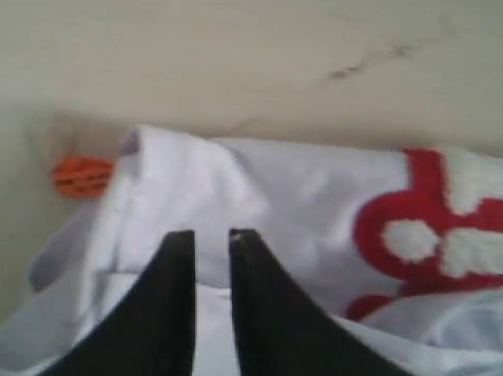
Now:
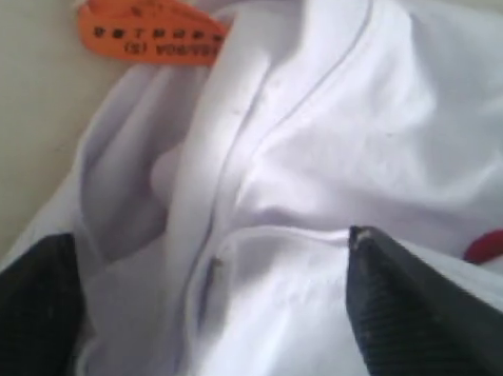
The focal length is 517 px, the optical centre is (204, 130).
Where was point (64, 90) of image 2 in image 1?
[43, 222]
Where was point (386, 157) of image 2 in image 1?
hidden
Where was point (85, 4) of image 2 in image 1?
[47, 172]
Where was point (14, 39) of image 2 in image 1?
[15, 196]
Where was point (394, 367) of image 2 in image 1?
on the gripper
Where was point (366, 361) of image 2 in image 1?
on the gripper
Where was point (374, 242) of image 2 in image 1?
on the gripper
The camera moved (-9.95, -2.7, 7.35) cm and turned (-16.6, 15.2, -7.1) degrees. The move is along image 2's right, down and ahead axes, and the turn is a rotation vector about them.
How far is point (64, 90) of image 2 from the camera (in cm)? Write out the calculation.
Match in image 1: (43, 222)
Lens distortion: small
Without the rotation = (43, 222) rotated by (16.6, -15.2, 7.1) degrees = (-127, 40)
Parallax in x = -127 - 64 = -191 px
Pixels from centre = -127 - 204 = -331 px
Depth = (focal length * move right - pixels from centre * move ahead) / parallax = (517 * (-9.95) - (-331) * 7.35) / (-191) = (-5144.15 - (-2432.85)) / (-191) = -2711.3 / (-191) = 14.2 cm
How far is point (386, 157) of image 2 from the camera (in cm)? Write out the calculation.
Match in image 1: hidden, so can't triangulate
Estimated depth ≈ 14.4 cm
